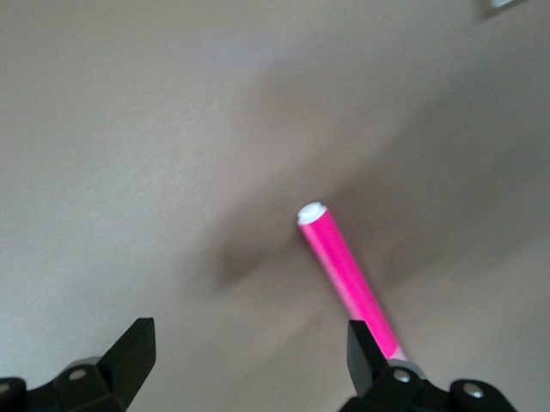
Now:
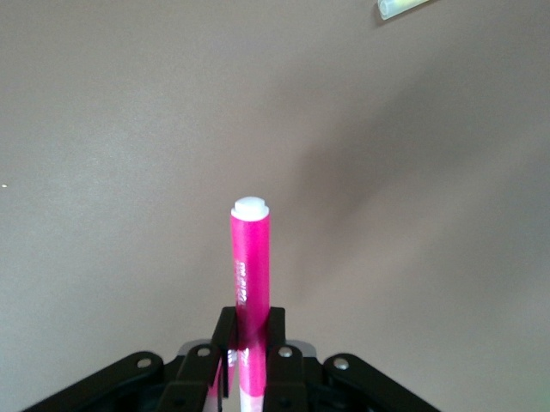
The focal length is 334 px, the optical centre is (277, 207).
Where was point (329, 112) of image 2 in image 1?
[402, 157]
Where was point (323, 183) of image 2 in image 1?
[391, 261]
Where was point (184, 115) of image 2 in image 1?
[182, 165]
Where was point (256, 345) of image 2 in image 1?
moved
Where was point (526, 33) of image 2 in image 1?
out of view
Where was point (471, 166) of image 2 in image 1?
out of view
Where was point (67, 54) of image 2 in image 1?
[15, 82]
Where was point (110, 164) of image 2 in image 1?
[80, 234]
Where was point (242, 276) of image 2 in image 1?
moved
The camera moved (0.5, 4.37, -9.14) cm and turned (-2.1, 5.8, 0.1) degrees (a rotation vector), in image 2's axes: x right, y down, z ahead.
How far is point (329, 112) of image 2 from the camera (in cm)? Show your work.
In image 1: (402, 157)
Lens distortion: small
Without the rotation = (402, 157) rotated by (2.1, -5.8, -0.1) degrees = (365, 146)
Shift in x = 365 - 329 = 36 px
Pixels from centre = 365 - 277 = 88 px
Depth = (focal length * move right - pixels from centre * move ahead) / shift = (334 * 0.5 - 88 * (-9.14)) / 36 = (167 - (-804.32)) / 36 = 971.32 / 36 = 27.0 cm
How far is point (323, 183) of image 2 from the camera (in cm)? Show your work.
In image 1: (391, 261)
Lens distortion: small
Without the rotation = (391, 261) rotated by (2.1, -5.8, -0.1) degrees = (354, 247)
Shift in y = 247 - 183 = 64 px
Pixels from centre = 247 - 207 = 40 px
Depth = (focal length * move down - pixels from centre * move ahead) / shift = (334 * 4.37 - 40 * (-9.14)) / 64 = (1459.58 - (-365.6)) / 64 = 1825.18 / 64 = 28.5 cm
